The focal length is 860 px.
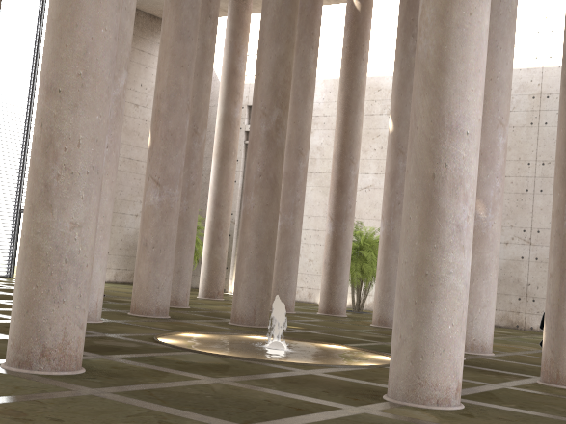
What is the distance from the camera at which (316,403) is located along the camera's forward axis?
8703mm

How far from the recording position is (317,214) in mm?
31083

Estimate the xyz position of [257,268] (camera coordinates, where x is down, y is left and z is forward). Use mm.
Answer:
(1163, 518, 17704)

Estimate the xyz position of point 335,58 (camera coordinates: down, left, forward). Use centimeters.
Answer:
(-566, -192, 3134)

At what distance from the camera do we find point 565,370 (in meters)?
12.1

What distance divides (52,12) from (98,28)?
0.54 meters

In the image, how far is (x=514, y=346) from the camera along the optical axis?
19214mm

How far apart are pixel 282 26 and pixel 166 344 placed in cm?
811

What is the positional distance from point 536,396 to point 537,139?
17.1m

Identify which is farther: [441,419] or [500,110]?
[500,110]

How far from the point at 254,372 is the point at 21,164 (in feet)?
67.3

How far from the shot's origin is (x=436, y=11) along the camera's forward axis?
9.44 meters

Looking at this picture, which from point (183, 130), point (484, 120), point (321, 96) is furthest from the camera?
point (321, 96)

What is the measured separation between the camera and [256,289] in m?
17.7

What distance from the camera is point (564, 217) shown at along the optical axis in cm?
1230

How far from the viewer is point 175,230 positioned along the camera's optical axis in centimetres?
1798

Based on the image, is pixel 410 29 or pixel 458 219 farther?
pixel 410 29

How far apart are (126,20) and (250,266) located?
555cm

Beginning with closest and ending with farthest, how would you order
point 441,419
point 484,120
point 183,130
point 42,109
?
point 441,419
point 42,109
point 484,120
point 183,130

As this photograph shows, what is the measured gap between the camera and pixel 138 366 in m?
10.1

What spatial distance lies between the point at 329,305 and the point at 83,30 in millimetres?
16344

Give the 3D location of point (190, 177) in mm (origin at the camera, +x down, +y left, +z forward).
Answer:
(-868, 2341, 21606)
